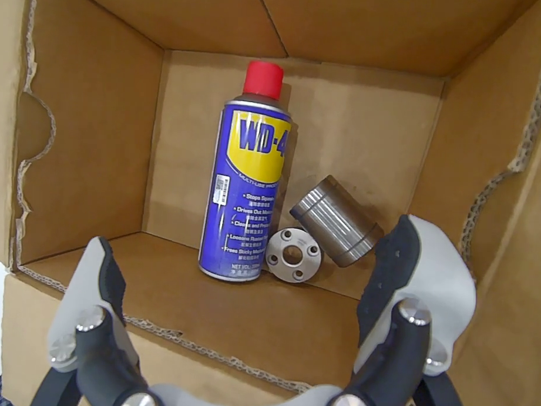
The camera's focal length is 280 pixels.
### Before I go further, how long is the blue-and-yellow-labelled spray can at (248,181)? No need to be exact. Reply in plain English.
The longest measurement of the blue-and-yellow-labelled spray can at (248,181) is around 8 inches.

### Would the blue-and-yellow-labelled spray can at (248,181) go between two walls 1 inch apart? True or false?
false

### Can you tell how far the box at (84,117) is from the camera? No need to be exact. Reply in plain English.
The camera depth at the box at (84,117) is 9 inches.

